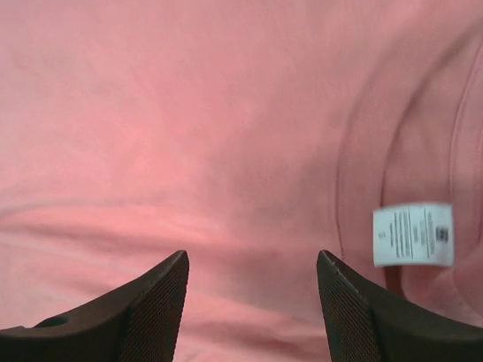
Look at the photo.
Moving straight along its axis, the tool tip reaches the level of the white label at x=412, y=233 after 16mm.
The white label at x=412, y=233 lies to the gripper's right.
